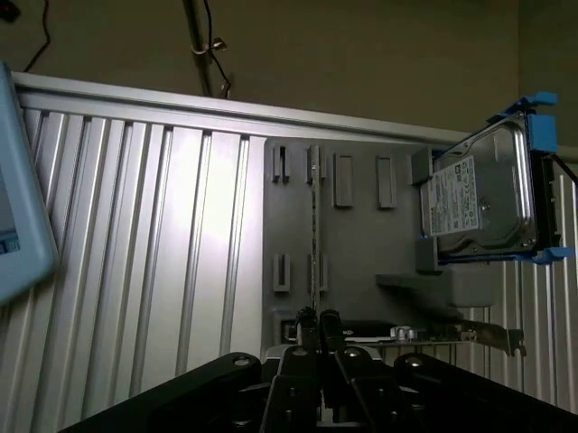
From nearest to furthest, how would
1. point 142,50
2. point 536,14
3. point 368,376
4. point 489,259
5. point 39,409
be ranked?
1. point 368,376
2. point 489,259
3. point 39,409
4. point 142,50
5. point 536,14

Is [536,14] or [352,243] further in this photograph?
[536,14]

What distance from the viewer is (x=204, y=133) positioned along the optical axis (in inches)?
14.69

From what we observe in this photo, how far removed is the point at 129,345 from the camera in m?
0.328

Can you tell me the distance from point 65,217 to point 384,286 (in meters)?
0.317

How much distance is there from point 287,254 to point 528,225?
194 mm

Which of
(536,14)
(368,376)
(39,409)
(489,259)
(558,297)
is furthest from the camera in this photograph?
(536,14)

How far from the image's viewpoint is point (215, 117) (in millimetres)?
380

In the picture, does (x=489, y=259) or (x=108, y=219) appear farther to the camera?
(x=108, y=219)

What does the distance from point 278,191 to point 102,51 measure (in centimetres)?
119.4

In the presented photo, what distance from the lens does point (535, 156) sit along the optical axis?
9.42 inches

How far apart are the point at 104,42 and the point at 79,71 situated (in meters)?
0.134

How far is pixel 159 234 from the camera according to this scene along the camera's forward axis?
1.140 ft

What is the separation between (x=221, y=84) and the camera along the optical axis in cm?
124.1

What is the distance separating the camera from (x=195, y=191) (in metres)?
0.360

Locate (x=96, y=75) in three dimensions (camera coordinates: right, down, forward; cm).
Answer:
(-65.3, -49.4, 119.6)

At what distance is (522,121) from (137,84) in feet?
4.102

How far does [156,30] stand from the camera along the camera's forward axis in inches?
49.34

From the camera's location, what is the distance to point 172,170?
14.13 inches

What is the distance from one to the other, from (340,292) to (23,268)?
0.278 m

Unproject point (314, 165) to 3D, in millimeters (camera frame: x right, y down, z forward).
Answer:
(25, -53, 342)

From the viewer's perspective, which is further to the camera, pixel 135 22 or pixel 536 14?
pixel 536 14

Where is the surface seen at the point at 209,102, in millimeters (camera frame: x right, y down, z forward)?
(-84, -125, 373)
